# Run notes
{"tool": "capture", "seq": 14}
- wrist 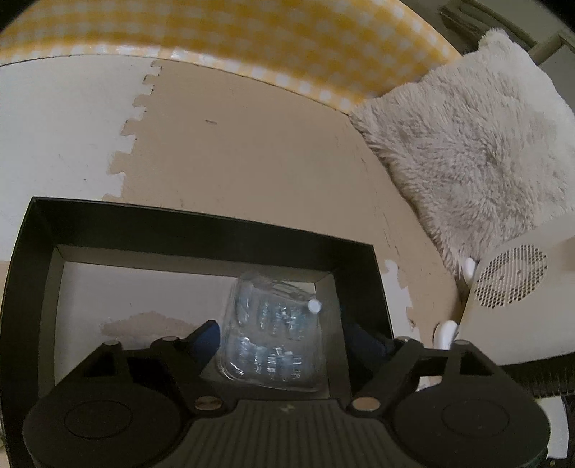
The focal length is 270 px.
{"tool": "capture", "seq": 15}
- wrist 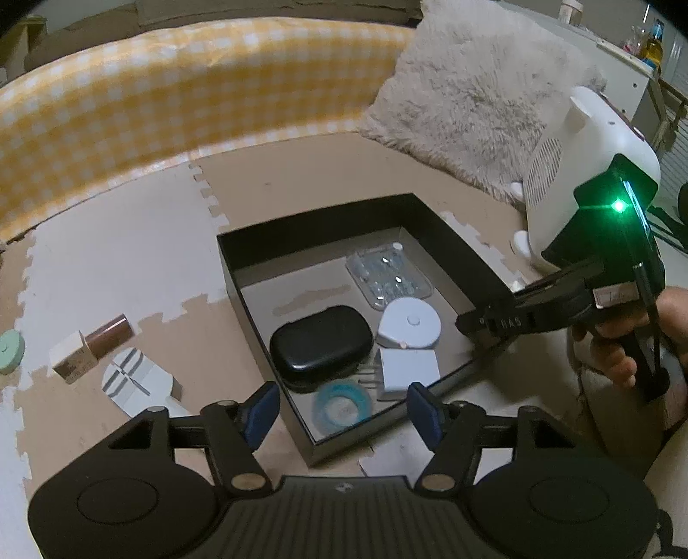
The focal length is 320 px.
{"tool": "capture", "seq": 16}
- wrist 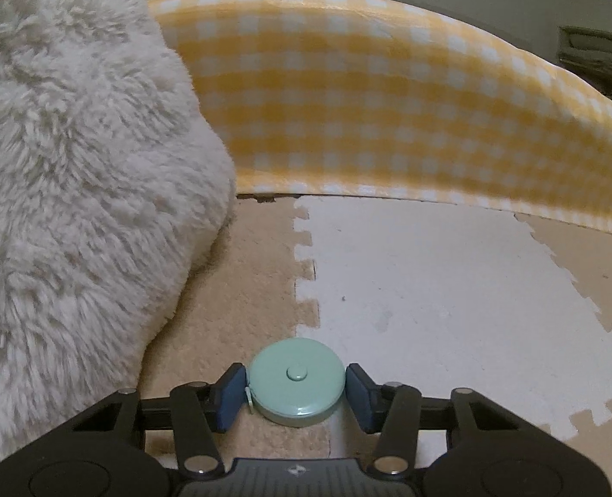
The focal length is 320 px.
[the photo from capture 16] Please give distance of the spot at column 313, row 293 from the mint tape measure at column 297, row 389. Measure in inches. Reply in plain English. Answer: The spot at column 313, row 293 and the mint tape measure at column 297, row 389 are 3.6 inches apart.
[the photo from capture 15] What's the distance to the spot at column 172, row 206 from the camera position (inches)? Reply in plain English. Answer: Judging by eye, the spot at column 172, row 206 is 14.0 inches from the camera.
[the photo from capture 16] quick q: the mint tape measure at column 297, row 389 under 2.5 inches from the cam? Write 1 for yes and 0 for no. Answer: 0
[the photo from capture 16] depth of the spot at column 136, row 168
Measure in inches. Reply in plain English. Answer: In camera coordinates, the spot at column 136, row 168 has a depth of 5.6 inches.
